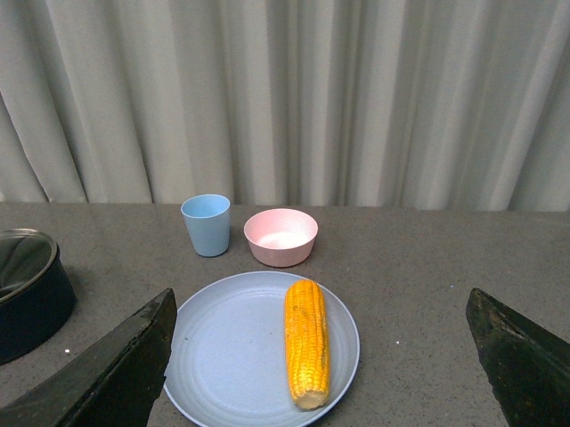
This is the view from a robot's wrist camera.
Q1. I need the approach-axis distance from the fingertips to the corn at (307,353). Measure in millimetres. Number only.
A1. 165

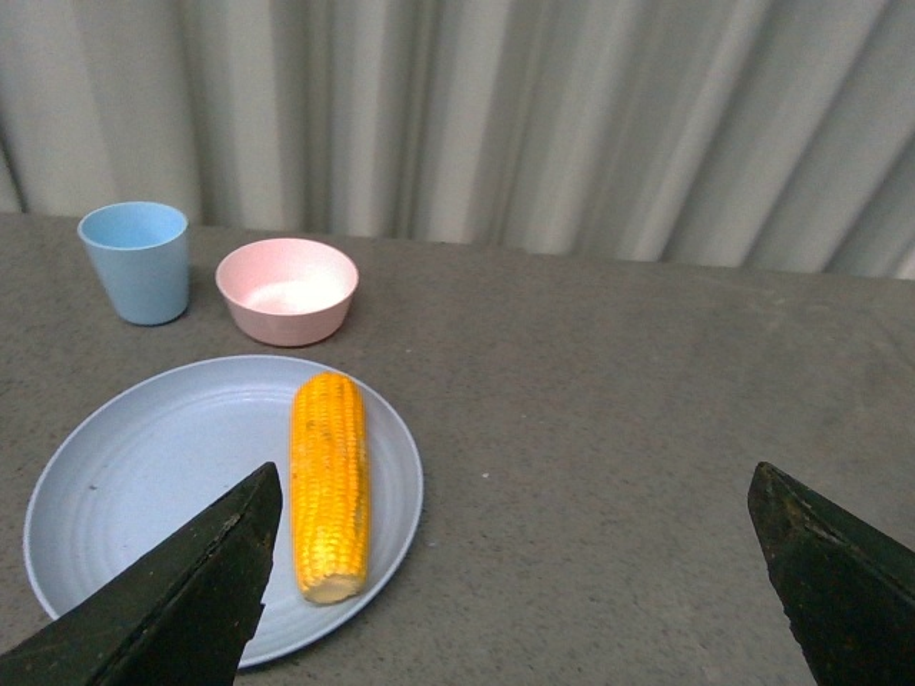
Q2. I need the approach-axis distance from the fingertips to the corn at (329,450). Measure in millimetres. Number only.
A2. 192

